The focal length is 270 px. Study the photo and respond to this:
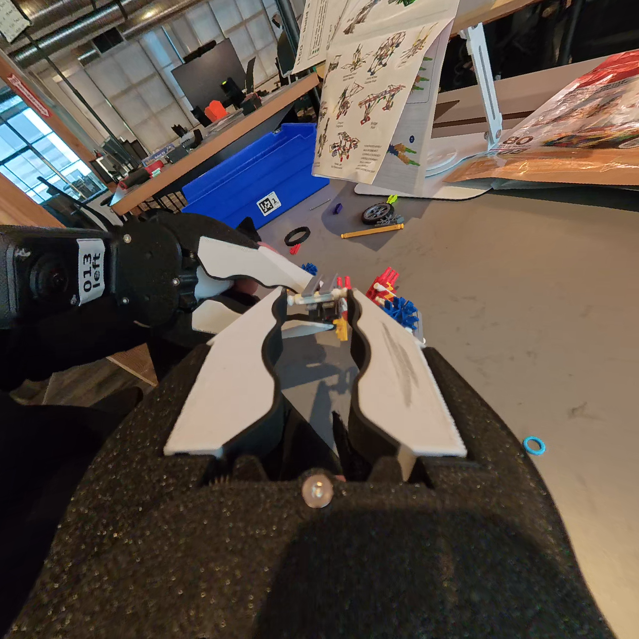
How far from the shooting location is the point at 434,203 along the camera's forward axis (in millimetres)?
347

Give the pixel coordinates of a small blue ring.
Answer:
(534, 446)

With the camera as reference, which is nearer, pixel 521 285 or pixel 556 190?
pixel 521 285

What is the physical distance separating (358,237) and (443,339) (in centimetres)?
20.4

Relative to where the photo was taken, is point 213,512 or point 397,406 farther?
point 397,406

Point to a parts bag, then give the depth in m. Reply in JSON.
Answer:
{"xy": [570, 138], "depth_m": 0.308}

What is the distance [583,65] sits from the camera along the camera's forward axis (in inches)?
16.73

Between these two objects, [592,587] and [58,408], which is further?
[58,408]

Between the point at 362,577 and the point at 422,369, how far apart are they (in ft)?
0.183

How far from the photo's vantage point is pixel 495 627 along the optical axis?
3.7cm

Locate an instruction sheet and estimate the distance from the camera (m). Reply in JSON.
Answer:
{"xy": [366, 104], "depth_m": 0.276}

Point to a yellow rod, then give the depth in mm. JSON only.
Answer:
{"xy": [371, 231], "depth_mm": 357}

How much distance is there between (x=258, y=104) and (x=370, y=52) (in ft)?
2.346

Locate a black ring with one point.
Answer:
[296, 236]

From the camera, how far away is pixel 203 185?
0.631 meters

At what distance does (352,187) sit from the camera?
485 millimetres

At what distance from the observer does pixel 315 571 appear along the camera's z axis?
42 mm

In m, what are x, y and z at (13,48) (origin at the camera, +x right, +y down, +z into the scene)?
(-4.136, -3.659, 3.623)

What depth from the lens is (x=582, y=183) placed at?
23.9 cm

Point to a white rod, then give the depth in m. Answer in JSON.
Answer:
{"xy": [318, 296], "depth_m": 0.144}

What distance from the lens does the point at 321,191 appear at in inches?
20.93

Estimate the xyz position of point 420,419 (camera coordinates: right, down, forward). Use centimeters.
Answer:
(2.6, 2.6, 7.0)

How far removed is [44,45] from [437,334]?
6872 mm
